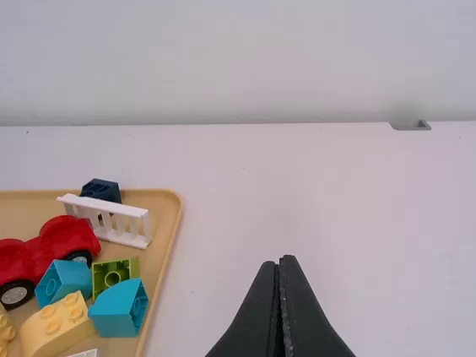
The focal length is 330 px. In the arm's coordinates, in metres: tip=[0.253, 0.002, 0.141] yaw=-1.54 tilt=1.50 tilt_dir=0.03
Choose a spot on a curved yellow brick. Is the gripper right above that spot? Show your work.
Curved yellow brick: pixel (56, 323)
Where the gripper would land: below the picture
Gap right in the picture ~ -0.168 m
Gap up in the picture ~ 0.086 m
Picture right, in the arm's axes = (cos(yaw), sin(yaw)) = (cos(-1.54), sin(-1.54)) = (0.031, -1.000)
Picture up, in the arm's axes = (-sin(yaw), cos(yaw)) = (1.000, 0.031)
Move = gap right * picture right + gap up * picture up = -0.168 * (0.031, -1.000) + 0.086 * (1.000, 0.031) = (0.081, 0.171) m
Target = tip + move = (0.253, 0.002) + (0.081, 0.171) = (0.334, 0.173) m
Length of the move = sqrt(0.081**2 + 0.171**2) = 0.189 m
Lined up (within 0.02 m)? 0.189 >= 0.02, so no
